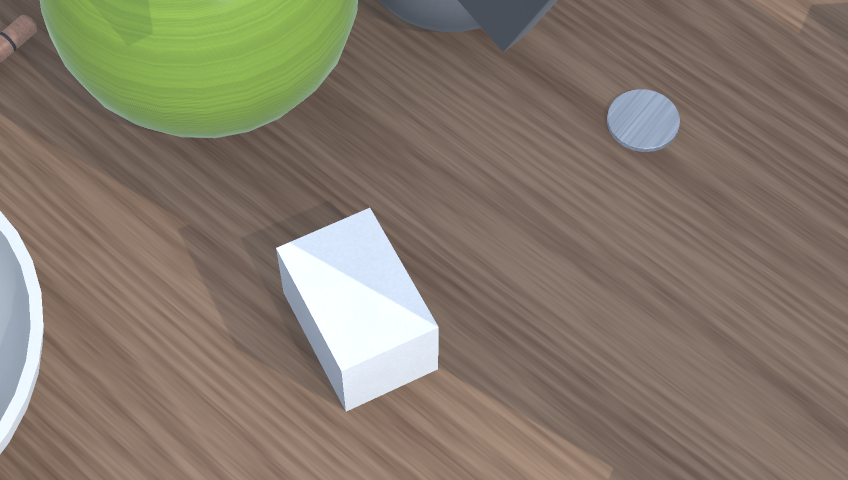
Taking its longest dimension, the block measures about 44 mm.
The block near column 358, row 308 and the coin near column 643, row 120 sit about 107 mm from each other.
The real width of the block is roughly 31 mm.
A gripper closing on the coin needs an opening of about 20 mm.
